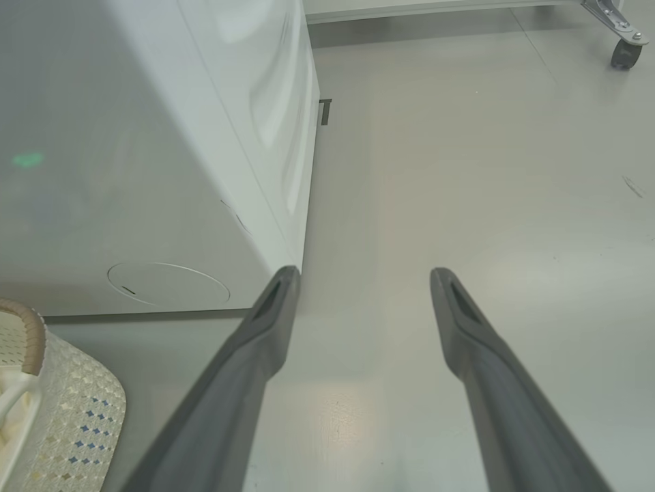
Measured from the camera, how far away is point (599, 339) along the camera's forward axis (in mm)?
332

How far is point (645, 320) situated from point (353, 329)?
0.323 meters

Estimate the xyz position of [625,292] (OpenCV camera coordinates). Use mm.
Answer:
(344, 53, 357)

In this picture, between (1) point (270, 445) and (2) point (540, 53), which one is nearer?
(1) point (270, 445)

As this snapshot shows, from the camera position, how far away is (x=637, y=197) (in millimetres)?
429

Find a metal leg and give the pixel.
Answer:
(599,10)

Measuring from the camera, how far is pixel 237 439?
63 mm

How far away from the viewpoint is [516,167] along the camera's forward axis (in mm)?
494

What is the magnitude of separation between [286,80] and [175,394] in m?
0.375

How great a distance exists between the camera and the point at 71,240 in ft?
0.891

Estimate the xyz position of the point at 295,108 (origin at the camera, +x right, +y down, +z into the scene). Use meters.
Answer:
(-0.041, -0.173, 0.427)

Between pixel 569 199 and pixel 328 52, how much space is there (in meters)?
0.621

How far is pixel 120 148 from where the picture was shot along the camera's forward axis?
0.193 m

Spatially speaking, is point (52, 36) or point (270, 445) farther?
point (270, 445)

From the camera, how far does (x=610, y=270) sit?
1.233ft

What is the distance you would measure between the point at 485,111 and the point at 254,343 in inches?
25.44

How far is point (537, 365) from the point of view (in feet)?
1.073

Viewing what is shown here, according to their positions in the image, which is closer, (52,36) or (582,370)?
(52,36)

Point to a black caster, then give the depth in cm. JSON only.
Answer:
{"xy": [624, 55], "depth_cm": 58.7}
